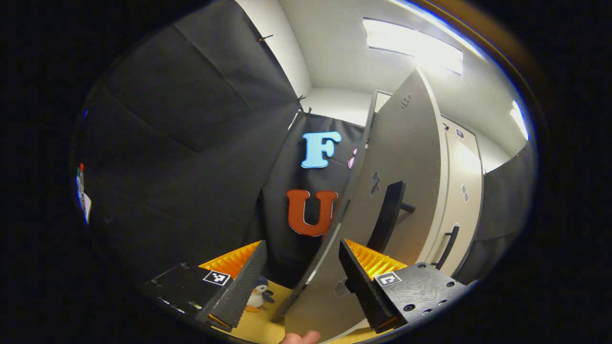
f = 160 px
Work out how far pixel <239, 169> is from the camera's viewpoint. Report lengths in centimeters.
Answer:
83.2 cm
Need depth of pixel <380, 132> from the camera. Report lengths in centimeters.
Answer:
34.0 cm
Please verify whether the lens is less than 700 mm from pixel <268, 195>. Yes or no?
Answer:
No
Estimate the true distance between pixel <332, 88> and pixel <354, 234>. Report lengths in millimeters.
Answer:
2641 mm
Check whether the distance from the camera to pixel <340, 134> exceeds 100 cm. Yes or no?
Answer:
Yes
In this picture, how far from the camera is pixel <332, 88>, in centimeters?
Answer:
219.8 cm
